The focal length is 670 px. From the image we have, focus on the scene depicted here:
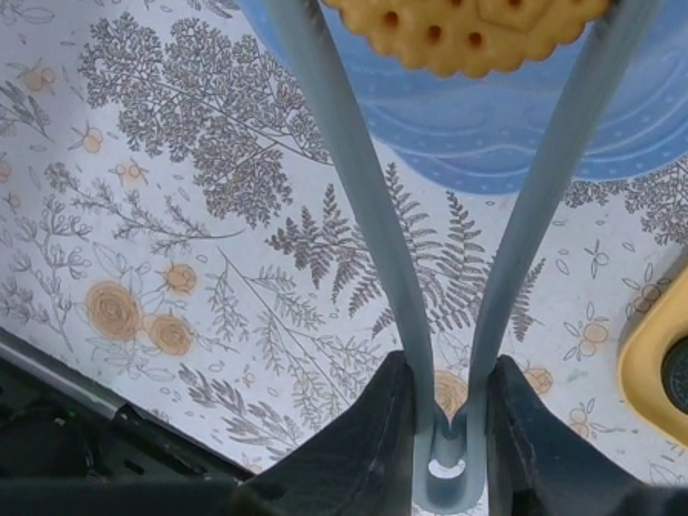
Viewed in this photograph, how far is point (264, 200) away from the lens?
1.281 feet

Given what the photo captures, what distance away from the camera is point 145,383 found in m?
0.453

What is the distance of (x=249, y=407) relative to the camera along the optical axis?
43.1cm

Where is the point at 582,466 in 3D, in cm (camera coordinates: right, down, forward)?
(3.0, 2.6, 7.8)

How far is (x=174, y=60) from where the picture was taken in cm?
38.8

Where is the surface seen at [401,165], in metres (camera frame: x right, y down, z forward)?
(0.032, -0.049, 0.356)

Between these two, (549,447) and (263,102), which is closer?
(549,447)

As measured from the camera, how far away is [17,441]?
1.444ft

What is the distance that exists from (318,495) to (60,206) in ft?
1.338

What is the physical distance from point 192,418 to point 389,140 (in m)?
0.229

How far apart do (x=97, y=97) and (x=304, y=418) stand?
0.732ft

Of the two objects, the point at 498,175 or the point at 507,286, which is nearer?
the point at 507,286

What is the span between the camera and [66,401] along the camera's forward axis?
0.473 metres

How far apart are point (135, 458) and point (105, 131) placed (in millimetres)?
211

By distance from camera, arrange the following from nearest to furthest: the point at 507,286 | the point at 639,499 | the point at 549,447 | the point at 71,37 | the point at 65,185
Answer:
the point at 639,499
the point at 549,447
the point at 507,286
the point at 71,37
the point at 65,185

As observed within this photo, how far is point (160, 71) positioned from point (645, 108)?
0.855ft

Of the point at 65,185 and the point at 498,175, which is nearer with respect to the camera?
the point at 498,175

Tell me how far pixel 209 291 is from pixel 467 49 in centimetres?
34.2

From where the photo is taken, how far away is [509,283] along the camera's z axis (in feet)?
0.390

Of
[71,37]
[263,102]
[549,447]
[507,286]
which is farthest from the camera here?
[71,37]

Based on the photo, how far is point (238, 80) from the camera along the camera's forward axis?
1.239 ft

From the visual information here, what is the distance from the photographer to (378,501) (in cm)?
7.0

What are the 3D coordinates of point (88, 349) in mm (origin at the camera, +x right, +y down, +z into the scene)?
(-163, 60, 462)
